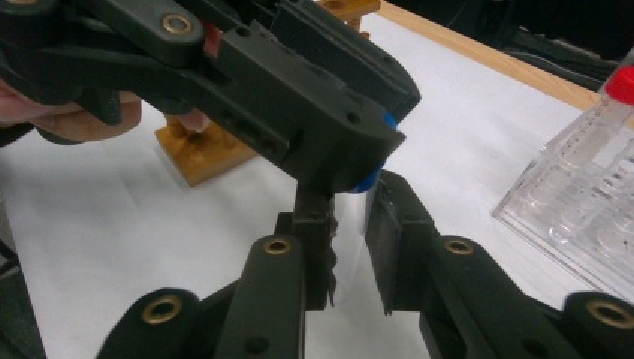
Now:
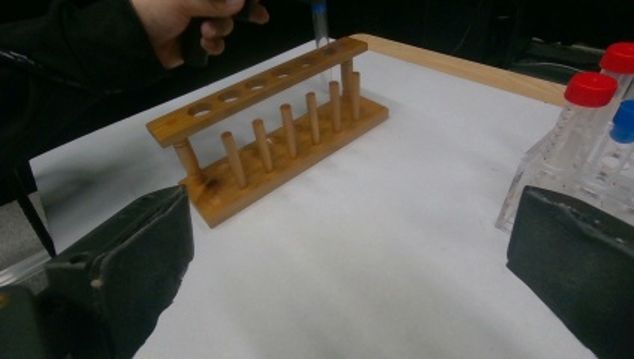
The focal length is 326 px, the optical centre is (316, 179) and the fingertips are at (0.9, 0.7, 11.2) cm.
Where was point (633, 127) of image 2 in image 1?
out of view
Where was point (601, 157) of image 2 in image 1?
[619, 160]
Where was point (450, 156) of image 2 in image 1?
[450, 137]
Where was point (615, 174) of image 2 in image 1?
[630, 178]
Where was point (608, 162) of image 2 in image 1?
[624, 166]
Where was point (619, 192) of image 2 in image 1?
[631, 196]
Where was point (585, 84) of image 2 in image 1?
[631, 79]
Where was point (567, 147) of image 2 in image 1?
[589, 144]
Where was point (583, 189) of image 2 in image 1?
[597, 189]
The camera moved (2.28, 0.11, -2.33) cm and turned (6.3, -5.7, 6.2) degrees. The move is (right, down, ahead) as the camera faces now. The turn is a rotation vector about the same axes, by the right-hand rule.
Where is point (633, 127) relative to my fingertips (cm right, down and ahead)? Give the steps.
Match in image 1: out of view, so can't triangulate
Depth by eye ≈ 17.1 cm
Right of the camera = (x − centre x) × depth ÷ focal length = (633 − 316) × 17.1 ÷ 326 = 16.6 cm
Down from the camera = (y − centre y) × depth ÷ focal length = (127 − 179) × 17.1 ÷ 326 = -2.7 cm
From the fingertips = (right, down, depth) − fingertips = (16.6, -2.7, 17.1) − (0.9, 0.7, 11.2) = (15.7, -3.4, 5.9) cm
Between the fingers? no
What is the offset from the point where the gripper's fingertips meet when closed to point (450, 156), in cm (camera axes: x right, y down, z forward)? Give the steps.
Match in image 1: (450, 137)
Lens distortion: small
With the camera's turn undone = (450, 137) rotated by (-6.3, 5.7, -6.2) degrees = (484, 155)
Disparity in x = 484 − 450 = 34 px
Pixels from centre = 484 − 316 = 168 px
Depth = (focal length × move right − pixels from centre × move ahead) ÷ disparity = (326 × 2.28 − 168 × (-2.33)) ÷ 34 = (743.28 − (-391.44)) ÷ 34 = 1134.72 ÷ 34 = 33.4 cm
Right of the camera = (x − centre x) × depth ÷ focal length = (450 − 316) × 33.4 ÷ 326 = 13.7 cm
Down from the camera = (y − centre y) × depth ÷ focal length = (156 − 179) × 33.4 ÷ 326 = -2.4 cm
From the fingertips = (right, down, depth) − fingertips = (13.7, -2.4, 33.4) − (0.9, 0.7, 11.2) = (12.8, -3.1, 22.2) cm
Between the fingers? no
